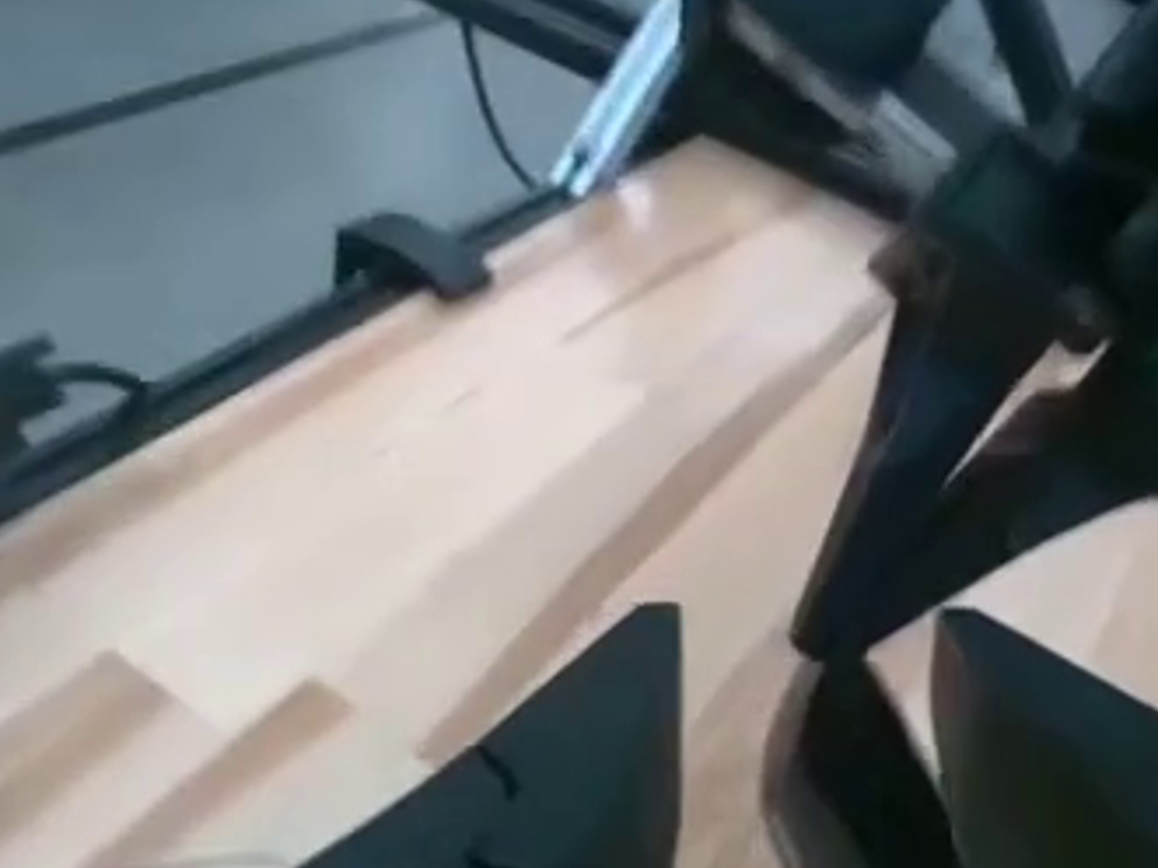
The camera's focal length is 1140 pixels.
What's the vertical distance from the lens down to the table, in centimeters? 25.1
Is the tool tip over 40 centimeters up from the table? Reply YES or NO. NO
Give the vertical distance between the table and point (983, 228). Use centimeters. 17.5
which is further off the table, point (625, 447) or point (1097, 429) point (1097, 429)
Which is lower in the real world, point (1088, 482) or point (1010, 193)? point (1088, 482)
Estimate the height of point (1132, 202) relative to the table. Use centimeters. 18.3
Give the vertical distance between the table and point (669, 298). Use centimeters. 0.0
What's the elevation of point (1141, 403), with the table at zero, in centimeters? 15.8
